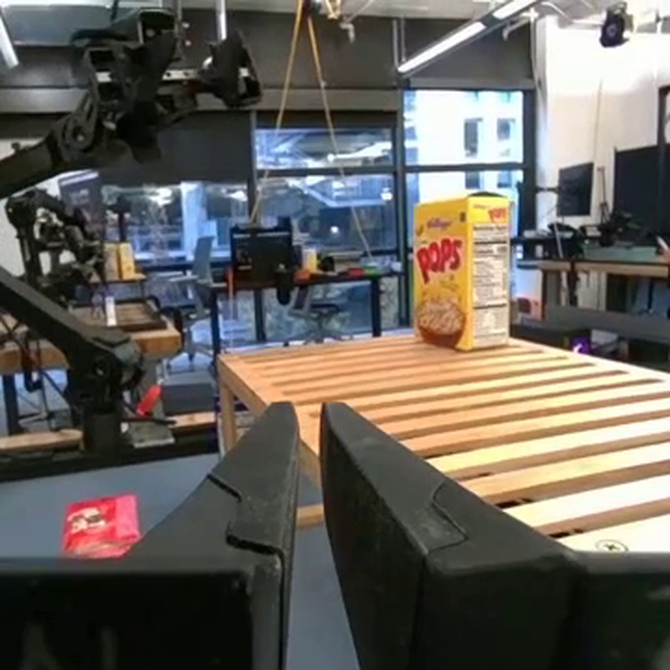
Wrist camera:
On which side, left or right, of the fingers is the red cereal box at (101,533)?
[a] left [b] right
[a]
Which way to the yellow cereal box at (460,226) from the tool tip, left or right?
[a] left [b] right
[b]
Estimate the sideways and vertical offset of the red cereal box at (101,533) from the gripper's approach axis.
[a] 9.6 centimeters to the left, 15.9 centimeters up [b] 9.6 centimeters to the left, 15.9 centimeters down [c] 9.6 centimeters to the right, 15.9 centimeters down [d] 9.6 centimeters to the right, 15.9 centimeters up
[b]
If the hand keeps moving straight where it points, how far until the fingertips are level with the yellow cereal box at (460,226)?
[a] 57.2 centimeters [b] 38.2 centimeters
[b]
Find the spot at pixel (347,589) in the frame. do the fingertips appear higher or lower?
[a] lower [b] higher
[b]
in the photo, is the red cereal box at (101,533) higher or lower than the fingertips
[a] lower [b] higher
[a]
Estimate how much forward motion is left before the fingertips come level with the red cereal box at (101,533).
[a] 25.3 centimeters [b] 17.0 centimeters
[b]
